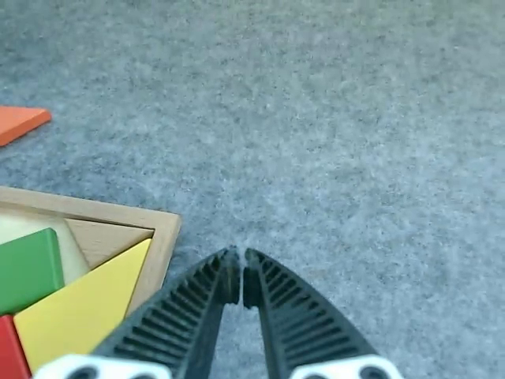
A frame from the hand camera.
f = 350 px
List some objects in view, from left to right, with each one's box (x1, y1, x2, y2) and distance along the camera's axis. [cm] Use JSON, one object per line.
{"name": "green block", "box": [0, 228, 64, 315], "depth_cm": 17.0}
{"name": "orange block", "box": [0, 106, 51, 146], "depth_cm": 21.8}
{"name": "red block", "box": [0, 315, 31, 379], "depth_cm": 15.8}
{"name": "wooden puzzle tray", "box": [0, 186, 181, 378], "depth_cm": 17.7}
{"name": "yellow triangle block", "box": [14, 239, 151, 372], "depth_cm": 16.0}

